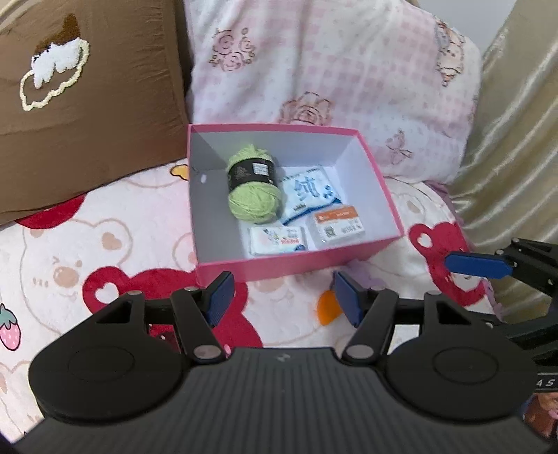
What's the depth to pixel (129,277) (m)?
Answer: Roughly 0.316 meters.
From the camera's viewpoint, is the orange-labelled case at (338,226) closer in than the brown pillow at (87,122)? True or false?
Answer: false
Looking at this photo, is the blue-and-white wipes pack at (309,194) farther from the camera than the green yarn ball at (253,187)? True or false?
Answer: true
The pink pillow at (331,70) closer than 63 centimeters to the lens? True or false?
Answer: true
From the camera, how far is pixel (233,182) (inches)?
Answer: Depth: 14.7 inches.
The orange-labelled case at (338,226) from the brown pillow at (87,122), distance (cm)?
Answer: Somewhere around 42.0 centimeters.
